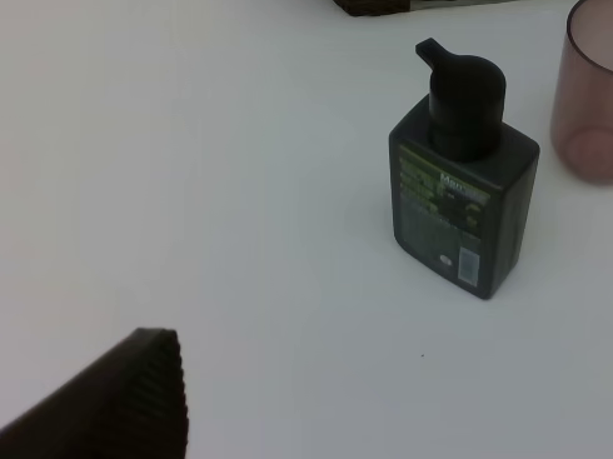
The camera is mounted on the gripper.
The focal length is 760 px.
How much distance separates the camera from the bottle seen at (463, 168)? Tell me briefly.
It's about 32.4 centimetres away.
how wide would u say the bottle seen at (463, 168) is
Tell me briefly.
Around 6.5 centimetres, I'd say.
